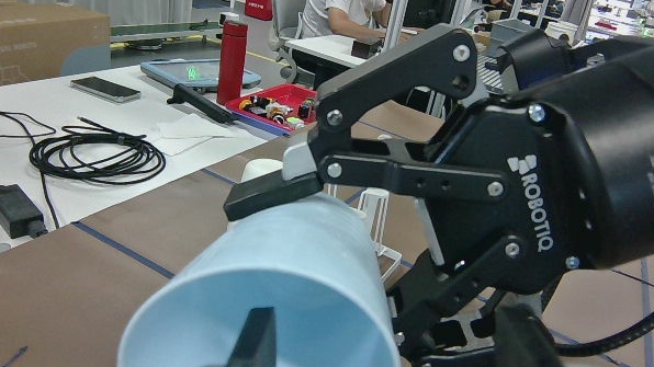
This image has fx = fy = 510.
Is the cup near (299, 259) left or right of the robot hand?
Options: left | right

left

